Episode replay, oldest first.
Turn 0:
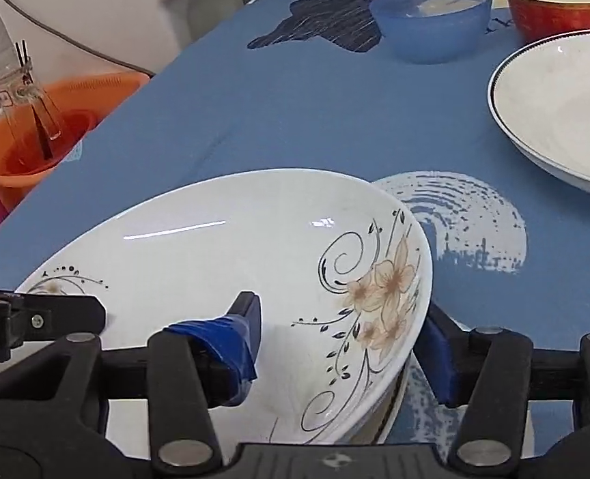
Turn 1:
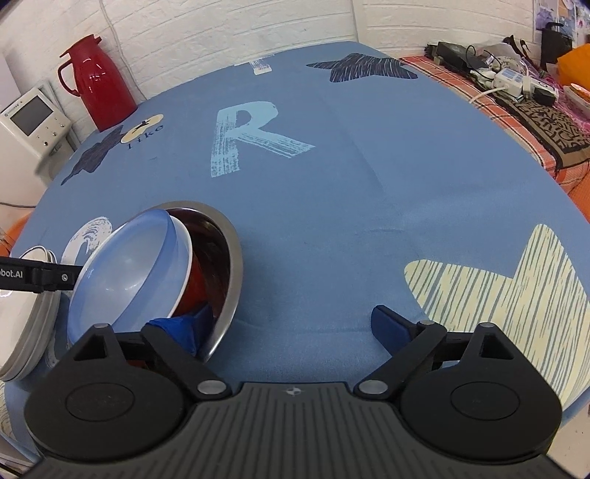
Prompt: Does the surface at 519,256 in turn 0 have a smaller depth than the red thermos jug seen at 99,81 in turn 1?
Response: Yep.

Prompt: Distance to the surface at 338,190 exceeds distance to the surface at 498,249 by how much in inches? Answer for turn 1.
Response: Approx. 3 inches.

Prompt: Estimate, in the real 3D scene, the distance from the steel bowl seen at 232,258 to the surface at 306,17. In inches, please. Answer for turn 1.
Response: Approx. 31 inches.

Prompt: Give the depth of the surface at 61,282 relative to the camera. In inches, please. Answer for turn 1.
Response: Approx. 6 inches.

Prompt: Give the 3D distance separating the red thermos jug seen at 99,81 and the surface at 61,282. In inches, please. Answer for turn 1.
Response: Approx. 27 inches.

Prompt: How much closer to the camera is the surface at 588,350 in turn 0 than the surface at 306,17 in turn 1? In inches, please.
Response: 20 inches.

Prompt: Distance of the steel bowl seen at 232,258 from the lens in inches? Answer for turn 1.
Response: Approx. 5 inches.

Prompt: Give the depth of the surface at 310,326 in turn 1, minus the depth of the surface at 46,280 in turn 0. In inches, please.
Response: -1 inch.

